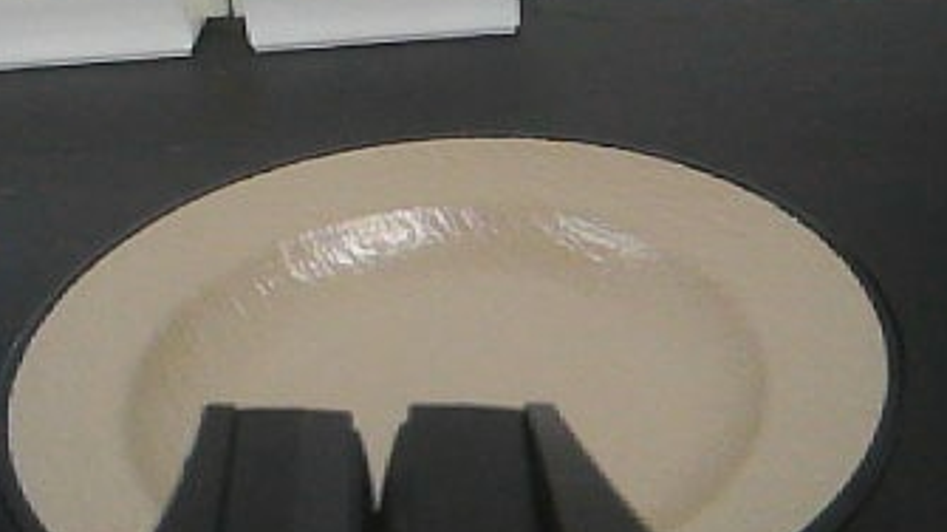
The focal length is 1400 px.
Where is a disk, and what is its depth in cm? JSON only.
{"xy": [442, 312], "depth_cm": 41.0}
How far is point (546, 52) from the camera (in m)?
0.637
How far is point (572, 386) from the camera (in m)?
0.376
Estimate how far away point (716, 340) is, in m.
0.371
